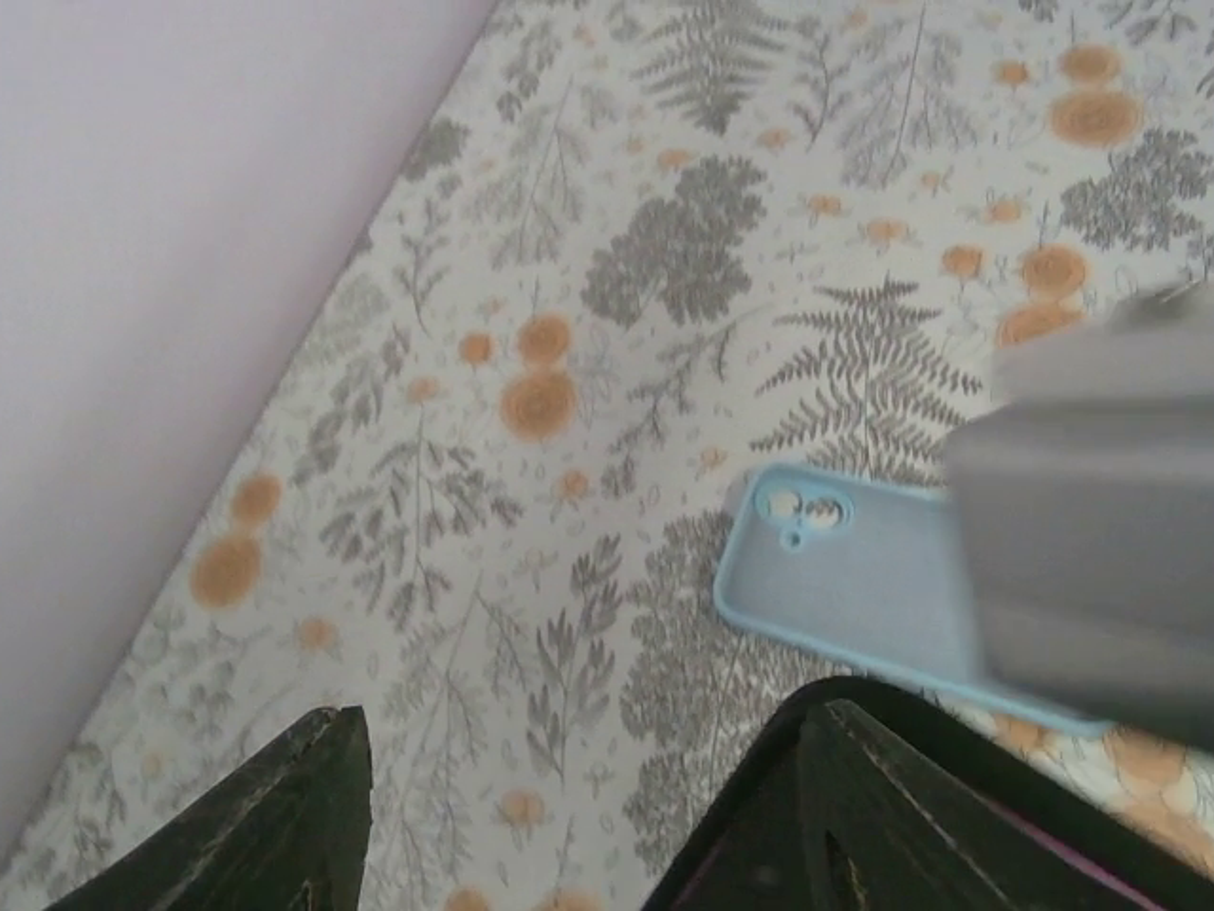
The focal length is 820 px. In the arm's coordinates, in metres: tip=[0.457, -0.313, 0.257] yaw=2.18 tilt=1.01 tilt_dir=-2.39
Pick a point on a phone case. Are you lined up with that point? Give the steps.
Phone case: at (839, 579)
Spot straight below the gripper: (740, 890)
Error right in the image: about 0.053 m
Error up in the image: about 0.113 m
Image right, in the arm's axes = (cos(yaw), sin(yaw)) = (cos(2.18), sin(2.18)) = (-0.572, 0.820)
Image up, in the arm's axes = (-sin(yaw), cos(yaw)) = (-0.820, -0.572)
Move = error right * image right + error up * image up = 0.053 * (-0.572, 0.820) + 0.113 * (-0.820, -0.572) = (-0.123, -0.021) m
Goal = tip + move = (0.457, -0.313) + (-0.123, -0.021) = (0.334, -0.334) m
Distance to move = sqrt((-0.123)^2 + (-0.021)^2) = 0.125 m
Lined up (within 0.02 m)? 0.125 >= 0.02, so no
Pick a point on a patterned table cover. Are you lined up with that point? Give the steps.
Patterned table cover: at (744, 204)
Spot straight below the gripper: (740, 890)
Error right in the image: about 0.041 m
Error up in the image: about 0.335 m
Image right, in the arm's axes = (cos(yaw), sin(yaw)) = (cos(2.18), sin(2.18)) = (-0.572, 0.820)
Image up, in the arm's axes = (-sin(yaw), cos(yaw)) = (-0.820, -0.572)
Move = error right * image right + error up * image up = 0.041 * (-0.572, 0.820) + 0.335 * (-0.820, -0.572) = (-0.298, -0.158) m
Goal = tip + move = (0.457, -0.313) + (-0.298, -0.158) = (0.159, -0.471) m
Distance to move = sqrt((-0.298)^2 + (-0.158)^2) = 0.337 m
Lined up (within 0.02 m)? 0.337 >= 0.02, so no
